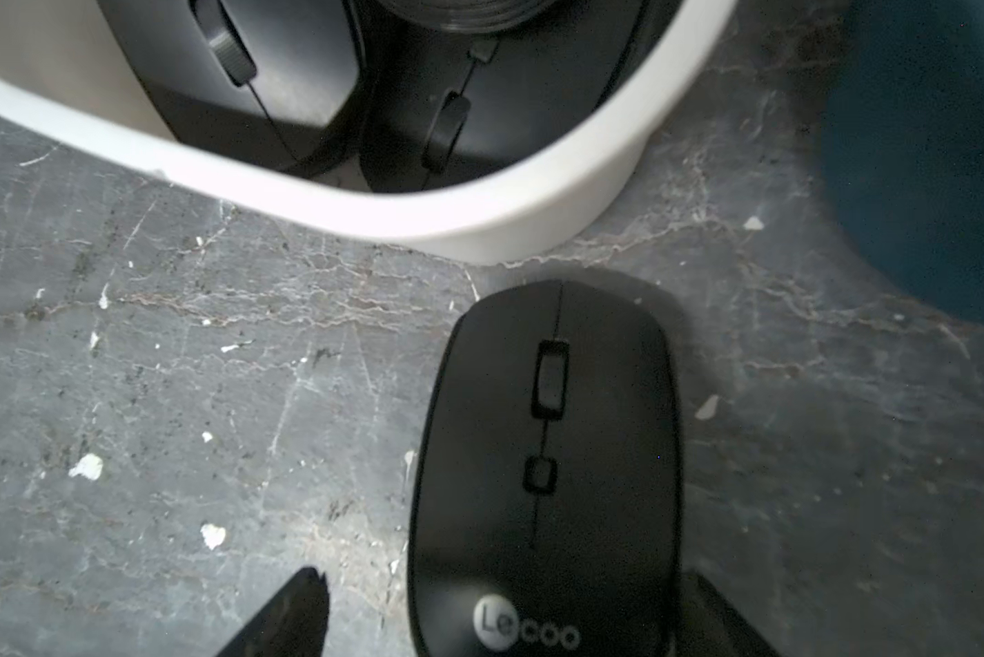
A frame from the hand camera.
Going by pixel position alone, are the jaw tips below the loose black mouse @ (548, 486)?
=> Yes.
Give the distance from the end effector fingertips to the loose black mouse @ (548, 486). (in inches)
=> The gap is 0.9 in.
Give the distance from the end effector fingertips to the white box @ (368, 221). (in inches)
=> The gap is 2.9 in.
